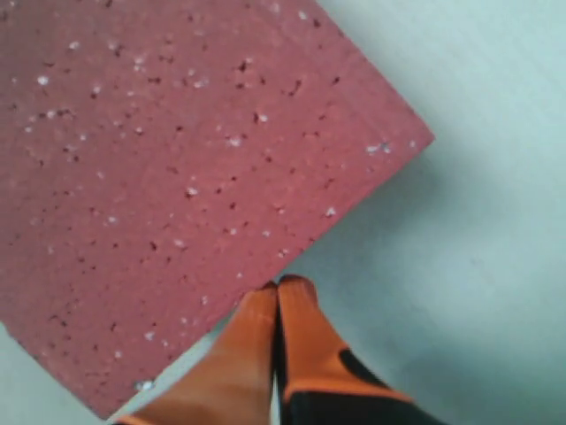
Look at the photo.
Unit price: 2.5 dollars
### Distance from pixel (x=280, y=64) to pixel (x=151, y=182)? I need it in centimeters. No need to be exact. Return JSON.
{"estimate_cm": 4}

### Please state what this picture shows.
The picture shows a red, speckled, flat-sided object on a pale surface, with the orange and black tips of a gripper in front of it.

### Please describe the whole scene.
A red object with dark and white specks fills the upper left of the view, with one of its corners pointing to the right. It rests on a pale, plain surface that has soft shadows. Orange gripper fingers with black parts reach in from the bottom edge.

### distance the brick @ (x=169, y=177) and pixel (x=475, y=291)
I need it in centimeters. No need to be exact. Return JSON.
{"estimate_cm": 11}

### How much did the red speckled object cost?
The photo does not show what the object cost.

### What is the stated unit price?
The stated unit price is 2.5 dollars.

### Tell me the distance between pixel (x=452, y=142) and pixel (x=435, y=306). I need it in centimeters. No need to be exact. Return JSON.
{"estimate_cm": 6}

